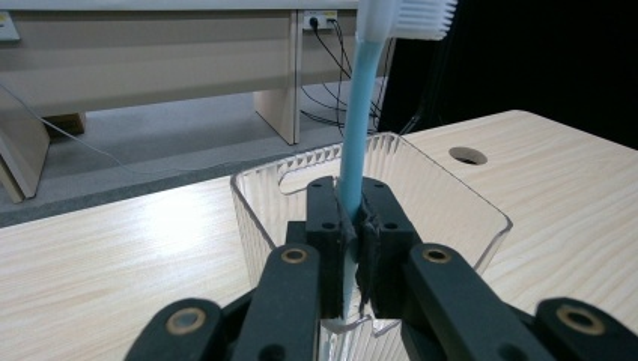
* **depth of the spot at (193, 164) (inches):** 64.7
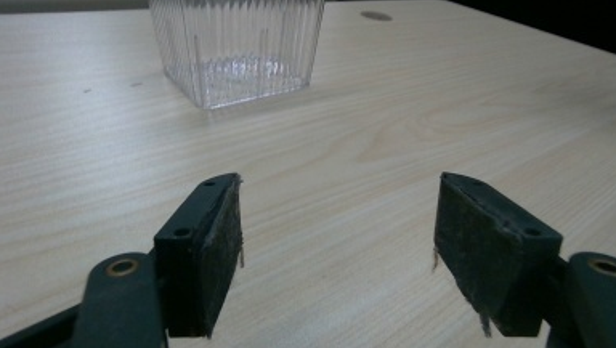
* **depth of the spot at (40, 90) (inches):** 9.5
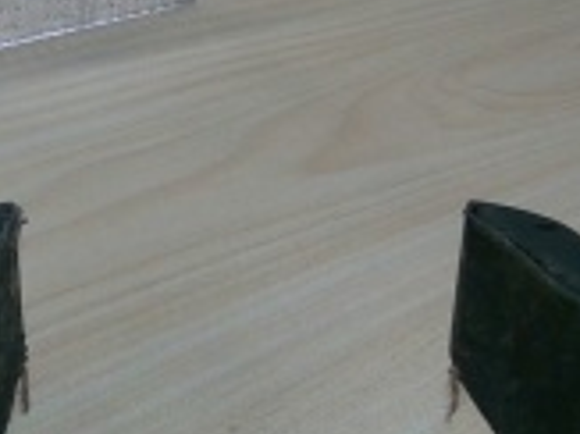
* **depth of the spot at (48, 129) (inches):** 8.2
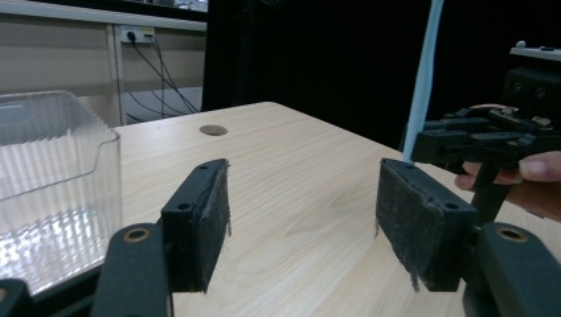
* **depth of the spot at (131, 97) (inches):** 78.5
